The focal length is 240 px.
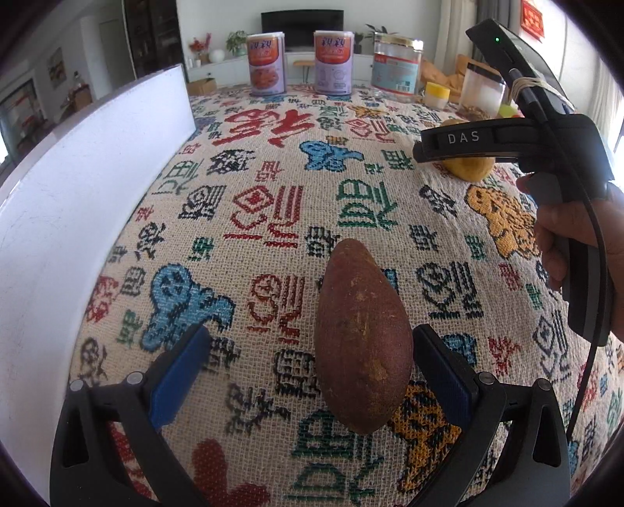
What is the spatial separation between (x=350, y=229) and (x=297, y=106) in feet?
0.83

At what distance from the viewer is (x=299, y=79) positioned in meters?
2.03

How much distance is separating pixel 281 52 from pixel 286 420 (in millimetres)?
456

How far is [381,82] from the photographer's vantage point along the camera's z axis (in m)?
0.32

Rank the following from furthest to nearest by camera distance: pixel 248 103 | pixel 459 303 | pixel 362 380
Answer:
1. pixel 248 103
2. pixel 459 303
3. pixel 362 380

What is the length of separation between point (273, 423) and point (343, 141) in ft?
0.79

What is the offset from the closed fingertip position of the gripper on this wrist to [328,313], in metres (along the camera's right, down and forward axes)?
(0.008, -0.014, -0.043)

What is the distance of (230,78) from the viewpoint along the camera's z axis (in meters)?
2.03

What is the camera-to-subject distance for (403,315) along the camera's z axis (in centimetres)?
8.4

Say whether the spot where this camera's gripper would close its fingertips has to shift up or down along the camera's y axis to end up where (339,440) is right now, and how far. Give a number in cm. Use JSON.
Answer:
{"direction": "down", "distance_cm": 4.3}

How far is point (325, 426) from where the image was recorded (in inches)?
3.36

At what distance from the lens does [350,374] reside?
7.1 cm

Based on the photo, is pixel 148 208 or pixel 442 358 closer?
pixel 442 358

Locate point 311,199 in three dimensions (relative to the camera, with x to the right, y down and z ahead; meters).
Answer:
(0.002, -0.042, 0.169)

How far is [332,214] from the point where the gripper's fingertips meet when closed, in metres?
0.07

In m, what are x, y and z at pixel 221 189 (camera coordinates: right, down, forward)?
(-0.070, -0.055, 0.179)

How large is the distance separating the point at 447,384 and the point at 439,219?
0.12 metres

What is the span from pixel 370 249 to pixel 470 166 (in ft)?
0.44

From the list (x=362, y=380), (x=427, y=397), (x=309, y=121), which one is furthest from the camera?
(x=309, y=121)

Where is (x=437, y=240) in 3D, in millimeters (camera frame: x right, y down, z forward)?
(86, -12, 144)

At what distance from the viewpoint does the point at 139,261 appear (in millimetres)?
139

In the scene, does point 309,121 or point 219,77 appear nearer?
point 309,121

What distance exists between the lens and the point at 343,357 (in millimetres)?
75

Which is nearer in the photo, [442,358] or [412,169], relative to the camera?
[442,358]

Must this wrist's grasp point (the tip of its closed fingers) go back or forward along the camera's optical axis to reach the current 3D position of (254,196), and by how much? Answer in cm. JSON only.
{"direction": "forward", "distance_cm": 4.2}

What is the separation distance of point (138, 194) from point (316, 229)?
16.7 cm

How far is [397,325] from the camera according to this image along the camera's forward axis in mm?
79
